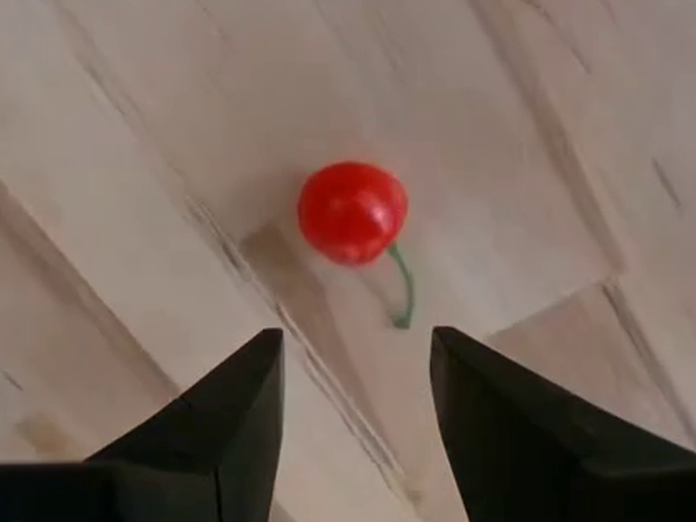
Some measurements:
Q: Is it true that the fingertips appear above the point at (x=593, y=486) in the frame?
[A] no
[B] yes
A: B
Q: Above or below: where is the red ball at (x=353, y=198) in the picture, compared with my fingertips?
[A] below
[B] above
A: B
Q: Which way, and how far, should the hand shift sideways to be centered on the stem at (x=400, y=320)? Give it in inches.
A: right: 0.6 inches
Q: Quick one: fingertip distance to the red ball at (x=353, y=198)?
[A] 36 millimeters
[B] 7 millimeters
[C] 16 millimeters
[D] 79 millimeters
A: A
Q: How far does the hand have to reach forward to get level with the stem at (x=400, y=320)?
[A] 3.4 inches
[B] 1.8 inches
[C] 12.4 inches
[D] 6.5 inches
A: B
